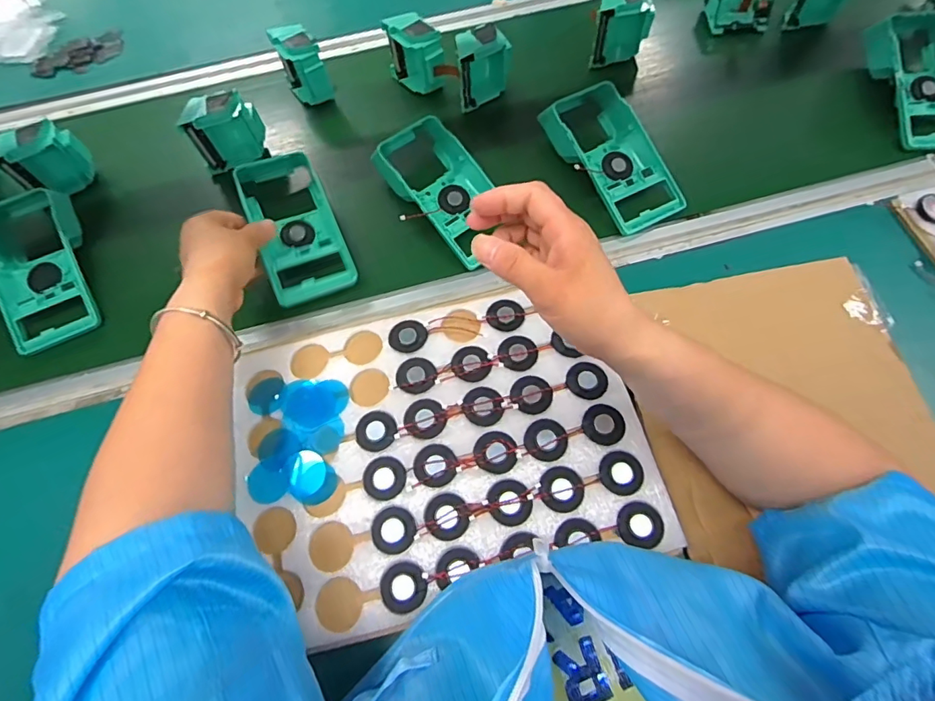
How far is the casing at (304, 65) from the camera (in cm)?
61.1
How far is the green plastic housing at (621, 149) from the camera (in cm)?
53.9
